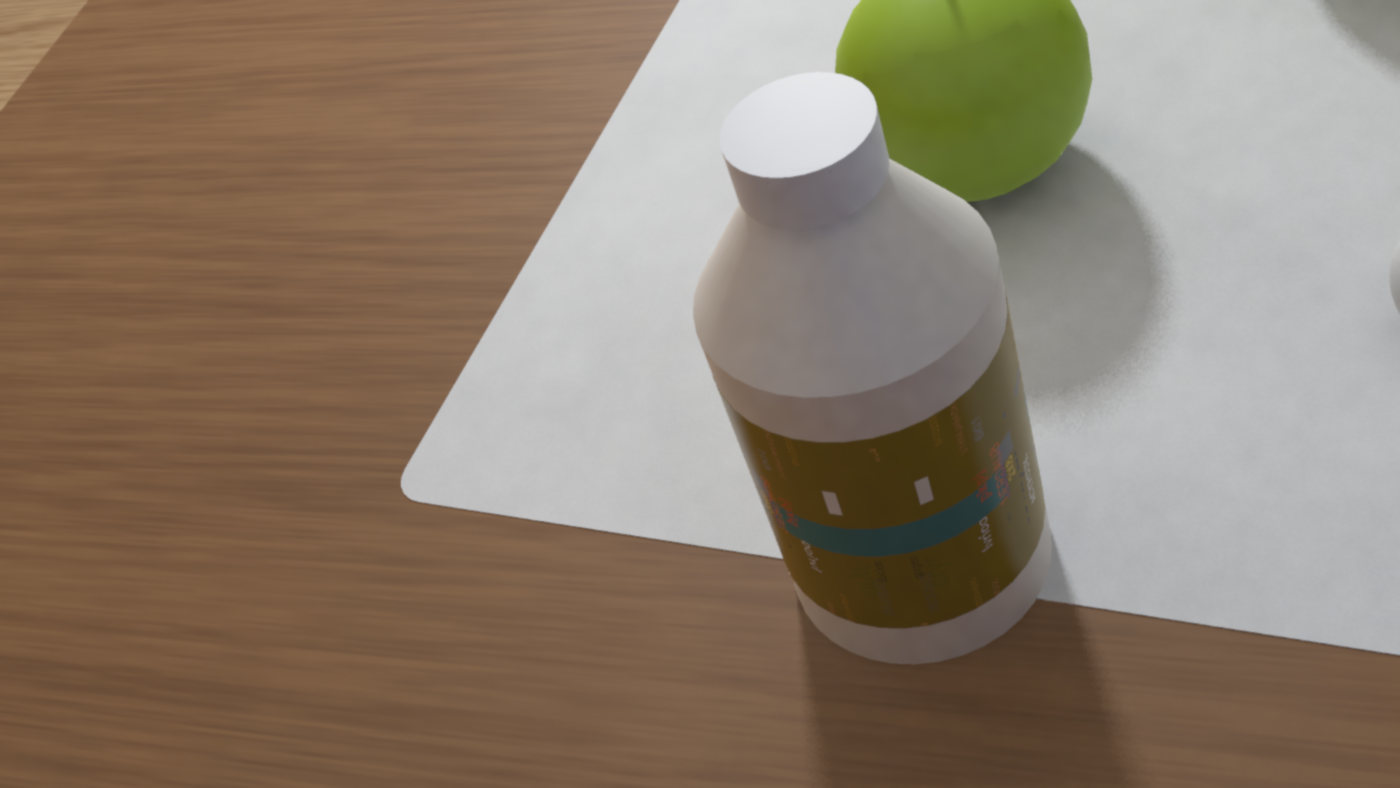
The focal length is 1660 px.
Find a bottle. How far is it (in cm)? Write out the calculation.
Pixel: (872, 380)
Opposite edges: (721, 397), (1014, 338)
Apparent size = sqrt((1014 - 721)^2 + (397 - 338)^2) = 299 px
Real size ≈ 6.1 cm
Distance = focal length * real size / apparent size = 1660 * 6.1 / 299 = 33.9 cm
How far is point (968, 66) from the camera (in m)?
0.44
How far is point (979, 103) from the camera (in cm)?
43.8
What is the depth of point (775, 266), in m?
0.32
